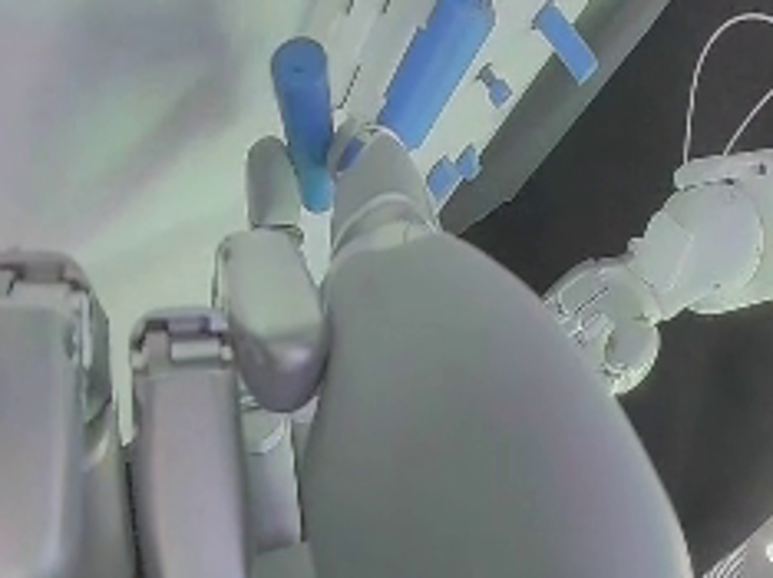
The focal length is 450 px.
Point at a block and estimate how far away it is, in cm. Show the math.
Location: (427, 64)
Edge pixels: (412, 45), (463, 75)
Apparent span = sqrt((463 - 412)^2 + (75 - 45)^2) = 59 px
True span ≈ 2.2 cm
Depth = focal length * true span / apparent span = 450 * 2.2 / 59 = 16.8 cm
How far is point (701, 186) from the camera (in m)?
0.33
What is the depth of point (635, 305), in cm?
34.6
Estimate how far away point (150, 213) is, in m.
0.15
